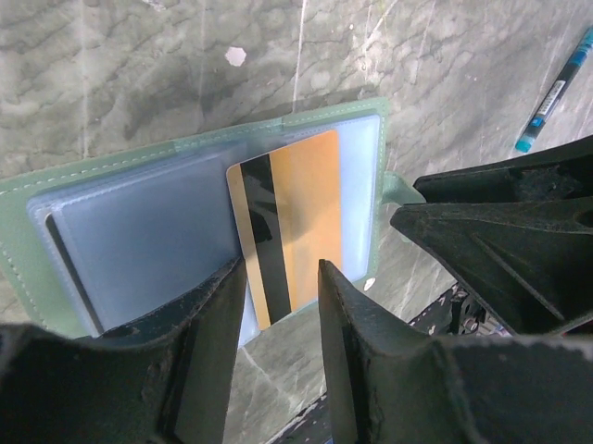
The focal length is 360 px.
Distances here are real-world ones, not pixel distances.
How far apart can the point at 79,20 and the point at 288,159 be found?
0.08 metres

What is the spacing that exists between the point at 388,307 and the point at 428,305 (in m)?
0.06

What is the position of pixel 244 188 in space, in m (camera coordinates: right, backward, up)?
(-0.020, -0.141, 0.014)

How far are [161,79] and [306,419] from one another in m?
0.23

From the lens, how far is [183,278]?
14.1 cm

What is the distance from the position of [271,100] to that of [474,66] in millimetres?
141

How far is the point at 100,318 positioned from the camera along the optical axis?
129mm

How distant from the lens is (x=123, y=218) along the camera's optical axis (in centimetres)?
12.0

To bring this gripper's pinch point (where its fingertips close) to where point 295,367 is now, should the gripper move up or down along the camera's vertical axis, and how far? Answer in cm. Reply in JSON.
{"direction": "down", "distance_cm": 6.9}

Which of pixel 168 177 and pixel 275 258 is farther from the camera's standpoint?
pixel 275 258

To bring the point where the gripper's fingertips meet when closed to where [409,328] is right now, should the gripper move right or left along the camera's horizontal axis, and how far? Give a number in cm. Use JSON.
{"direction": "right", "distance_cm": 2.4}

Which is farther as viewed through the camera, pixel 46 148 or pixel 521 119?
pixel 521 119

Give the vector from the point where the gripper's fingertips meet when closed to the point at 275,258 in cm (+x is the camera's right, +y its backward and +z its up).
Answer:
(-1.0, -1.5, 0.3)

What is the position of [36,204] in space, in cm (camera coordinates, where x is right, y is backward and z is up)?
(-7.8, -10.8, 0.6)

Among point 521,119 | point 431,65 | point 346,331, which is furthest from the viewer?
point 521,119

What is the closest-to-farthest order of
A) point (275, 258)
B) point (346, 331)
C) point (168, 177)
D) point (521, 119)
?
point (346, 331), point (168, 177), point (275, 258), point (521, 119)

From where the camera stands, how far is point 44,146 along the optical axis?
10.4 cm

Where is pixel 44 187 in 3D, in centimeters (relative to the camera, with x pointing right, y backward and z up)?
(-7.5, -10.8, 1.1)

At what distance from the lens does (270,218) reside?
0.15 metres

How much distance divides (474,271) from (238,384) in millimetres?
133

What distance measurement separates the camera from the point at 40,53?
9.6 centimetres

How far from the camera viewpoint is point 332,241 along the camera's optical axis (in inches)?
7.27

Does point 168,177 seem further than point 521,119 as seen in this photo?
No

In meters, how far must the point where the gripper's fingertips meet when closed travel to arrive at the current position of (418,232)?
0.06

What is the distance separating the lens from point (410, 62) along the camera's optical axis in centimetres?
17.9

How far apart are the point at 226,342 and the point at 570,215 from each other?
0.12m

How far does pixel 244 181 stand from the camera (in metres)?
0.14
